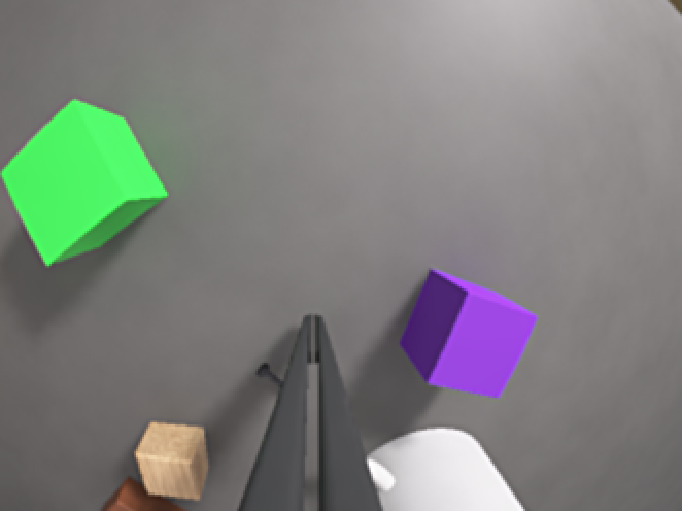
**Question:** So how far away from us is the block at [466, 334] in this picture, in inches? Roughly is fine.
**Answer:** ~5 inches.

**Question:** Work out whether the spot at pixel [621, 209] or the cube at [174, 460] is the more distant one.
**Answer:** The spot at pixel [621, 209].

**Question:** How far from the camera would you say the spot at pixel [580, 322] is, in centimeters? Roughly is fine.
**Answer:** ~18 centimeters.

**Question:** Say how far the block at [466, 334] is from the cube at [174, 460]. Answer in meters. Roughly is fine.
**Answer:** ~0.14 meters.

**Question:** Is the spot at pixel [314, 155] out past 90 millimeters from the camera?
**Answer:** Yes.

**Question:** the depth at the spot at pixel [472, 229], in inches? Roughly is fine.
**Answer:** ~6 inches.

